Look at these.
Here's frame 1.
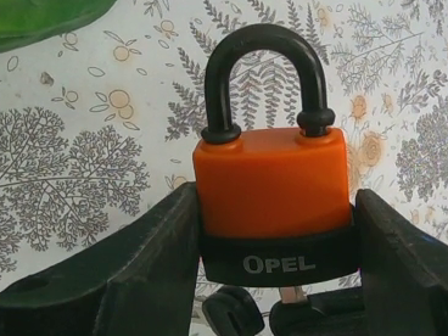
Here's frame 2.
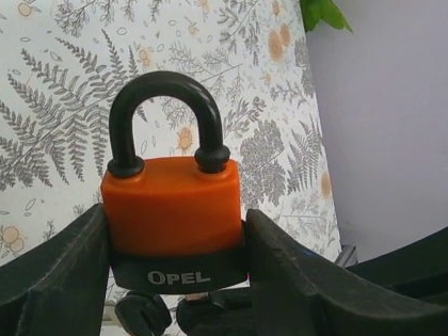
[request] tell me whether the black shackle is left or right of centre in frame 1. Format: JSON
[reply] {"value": "right"}
